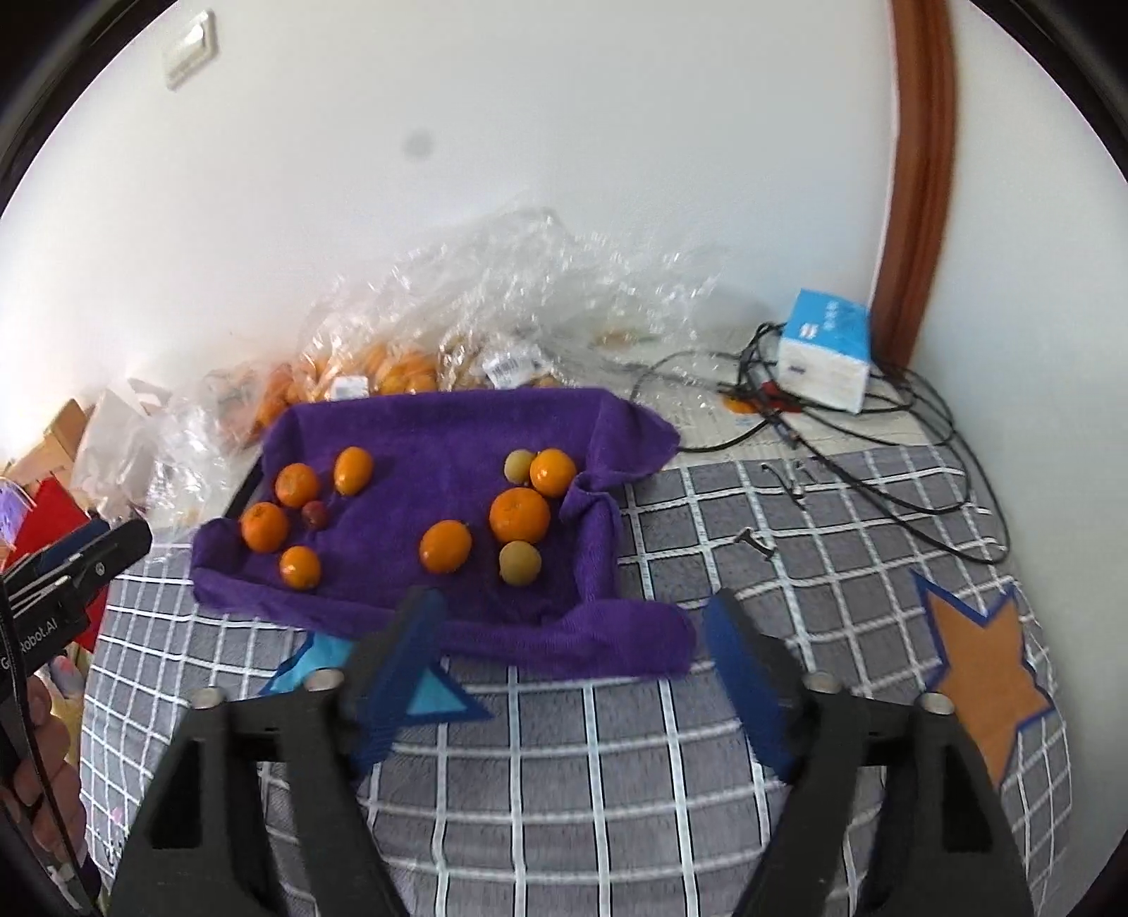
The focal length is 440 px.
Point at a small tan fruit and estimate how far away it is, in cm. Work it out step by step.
Location: (519, 561)
Edges: (520, 541), (520, 586)
Span in pixels = 586 - 541 = 45 px
Real span ~ 2.8 cm
Distance = focal length * real span / span in pixels = 440 * 2.8 / 45 = 27.4 cm
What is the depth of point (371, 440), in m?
0.377
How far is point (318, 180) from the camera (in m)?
0.328
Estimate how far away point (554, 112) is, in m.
0.307
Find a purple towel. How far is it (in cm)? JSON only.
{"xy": [440, 447], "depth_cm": 36.1}
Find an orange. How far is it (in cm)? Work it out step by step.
Location: (519, 513)
Edges: (488, 514), (550, 516)
Span in pixels = sqrt((550 - 488)**2 + (516 - 514)**2) = 62 px
Real span ~ 4.0 cm
Distance = focal length * real span / span in pixels = 440 * 4.0 / 62 = 28.4 cm
